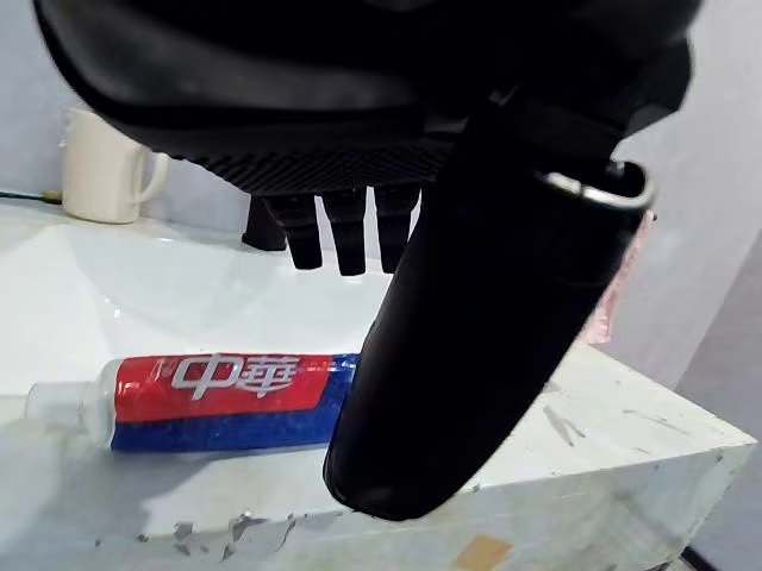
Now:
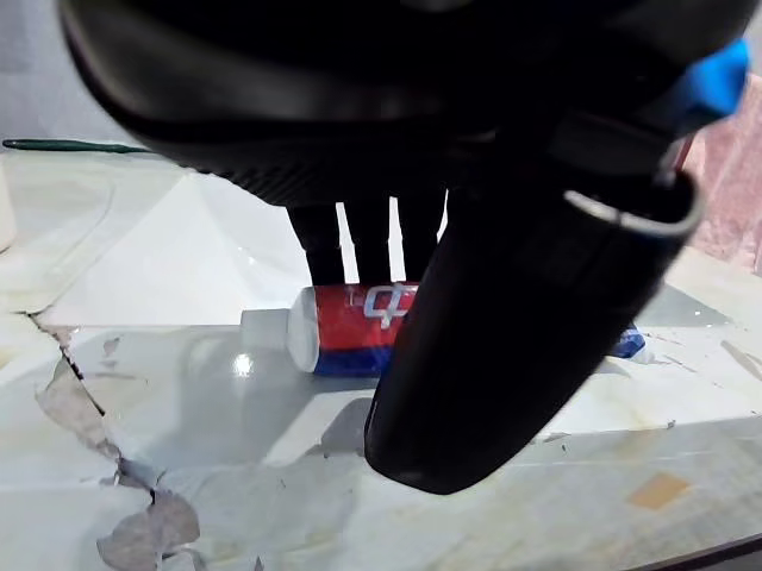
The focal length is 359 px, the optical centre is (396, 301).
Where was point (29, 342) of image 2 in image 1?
out of view
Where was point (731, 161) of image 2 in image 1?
hidden
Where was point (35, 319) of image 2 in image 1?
out of view
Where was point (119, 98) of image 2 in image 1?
on the gripper
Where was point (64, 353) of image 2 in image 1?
out of view
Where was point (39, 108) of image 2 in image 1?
out of view
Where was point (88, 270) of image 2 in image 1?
out of view
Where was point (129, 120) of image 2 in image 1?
on the gripper
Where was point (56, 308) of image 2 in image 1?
out of view
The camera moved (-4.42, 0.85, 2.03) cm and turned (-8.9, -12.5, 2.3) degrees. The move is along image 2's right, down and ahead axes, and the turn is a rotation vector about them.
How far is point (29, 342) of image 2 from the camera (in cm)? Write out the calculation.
Match in image 1: out of view, so can't triangulate
Depth by eye ≈ 13.9 cm
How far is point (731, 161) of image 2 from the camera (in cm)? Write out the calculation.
Match in image 1: hidden, so can't triangulate
Depth by eye ≈ 68.6 cm
